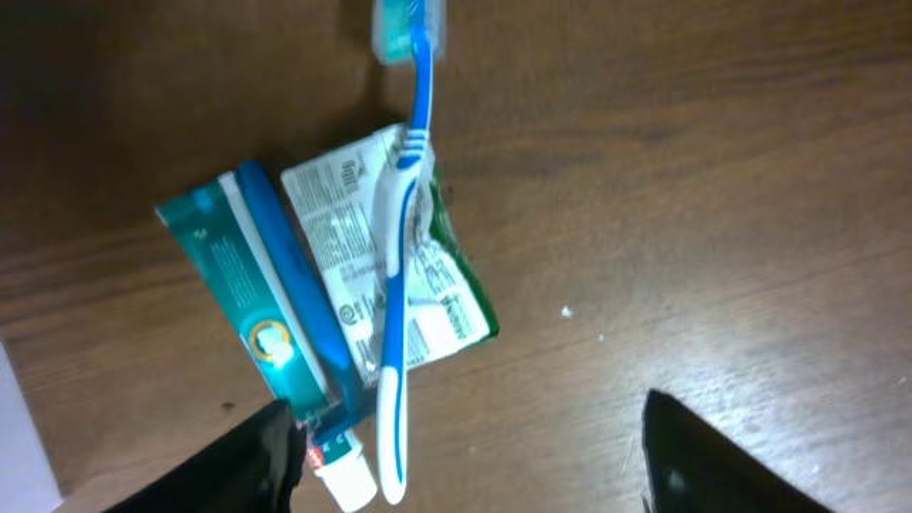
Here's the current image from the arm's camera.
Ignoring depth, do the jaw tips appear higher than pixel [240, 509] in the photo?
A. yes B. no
A. yes
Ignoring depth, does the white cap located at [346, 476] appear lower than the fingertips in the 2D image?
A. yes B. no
A. yes
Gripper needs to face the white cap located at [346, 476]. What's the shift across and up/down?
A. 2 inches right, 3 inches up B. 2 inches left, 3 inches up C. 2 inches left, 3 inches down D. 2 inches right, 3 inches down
C. 2 inches left, 3 inches down
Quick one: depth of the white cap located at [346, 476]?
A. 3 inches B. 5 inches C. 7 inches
C. 7 inches
